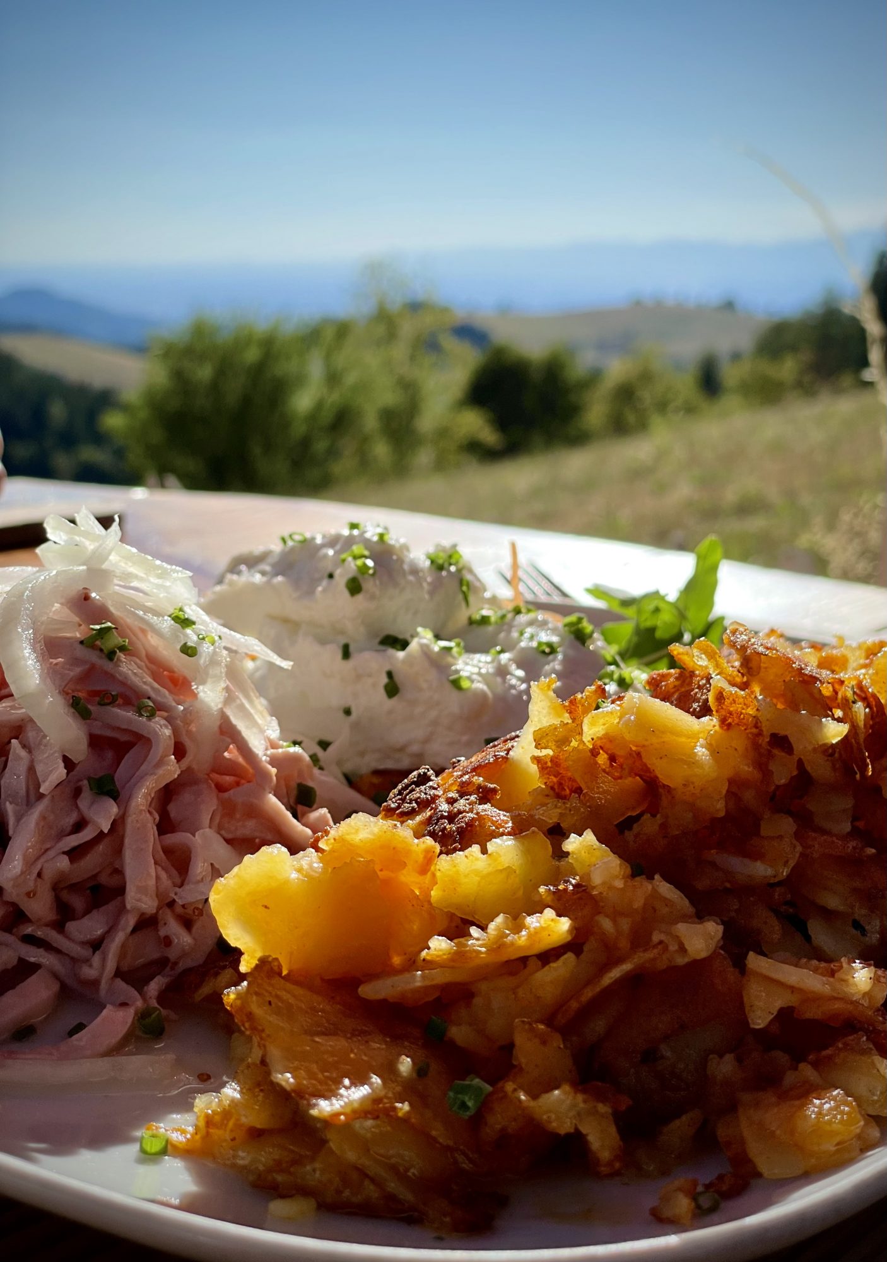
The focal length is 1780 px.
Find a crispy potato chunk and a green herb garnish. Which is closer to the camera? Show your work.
Crispy potato chunk: at (334, 901), depth: about 31.8 cm
Green herb garnish: at (660, 621), depth: about 47.9 cm
Depths: 31.8 < 47.9
Closer: crispy potato chunk
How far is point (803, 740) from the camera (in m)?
0.338
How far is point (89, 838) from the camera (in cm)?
36.0
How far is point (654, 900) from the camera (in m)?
0.321
